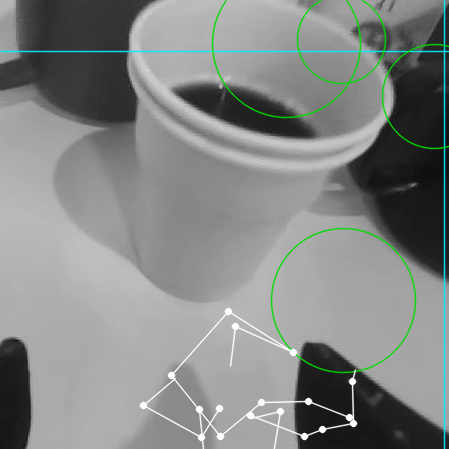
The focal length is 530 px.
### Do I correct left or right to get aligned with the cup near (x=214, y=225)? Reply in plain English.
It's right for the cup near (x=214, y=225).

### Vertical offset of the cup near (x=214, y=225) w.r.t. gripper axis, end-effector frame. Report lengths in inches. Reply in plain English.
About 1in up.

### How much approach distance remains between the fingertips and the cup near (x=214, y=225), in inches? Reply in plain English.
Estimated 2in.

